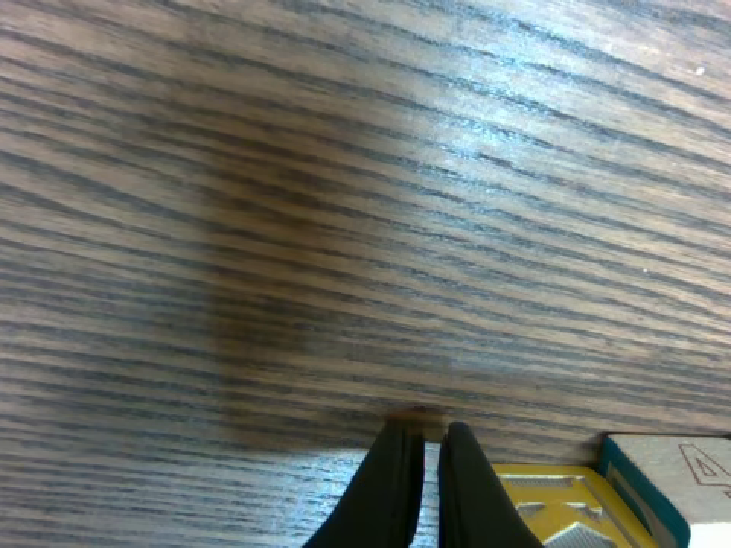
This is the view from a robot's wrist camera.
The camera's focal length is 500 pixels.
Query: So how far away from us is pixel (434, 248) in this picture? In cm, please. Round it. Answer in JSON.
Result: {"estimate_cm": 9}
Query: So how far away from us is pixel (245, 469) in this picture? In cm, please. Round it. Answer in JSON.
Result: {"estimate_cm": 10}
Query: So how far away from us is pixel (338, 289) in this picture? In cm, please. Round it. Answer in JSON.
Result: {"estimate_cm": 9}
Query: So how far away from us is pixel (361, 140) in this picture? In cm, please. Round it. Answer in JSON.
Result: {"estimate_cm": 9}
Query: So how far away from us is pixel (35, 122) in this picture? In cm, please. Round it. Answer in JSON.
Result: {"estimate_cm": 9}
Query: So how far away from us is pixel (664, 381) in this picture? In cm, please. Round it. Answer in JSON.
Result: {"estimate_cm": 10}
